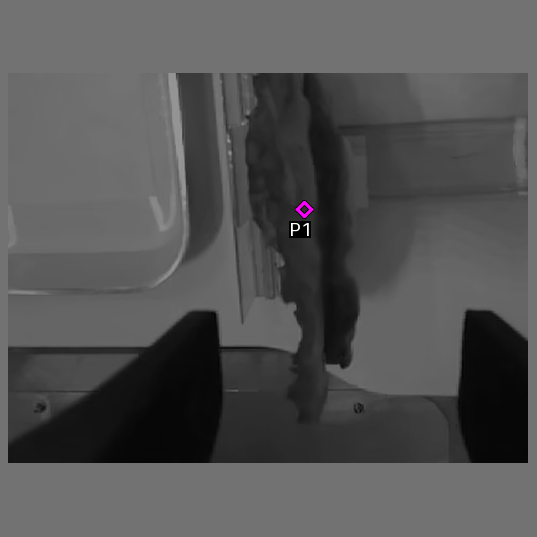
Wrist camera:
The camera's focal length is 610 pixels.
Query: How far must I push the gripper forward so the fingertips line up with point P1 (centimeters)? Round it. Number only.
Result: 3
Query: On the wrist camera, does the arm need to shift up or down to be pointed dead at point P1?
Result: up
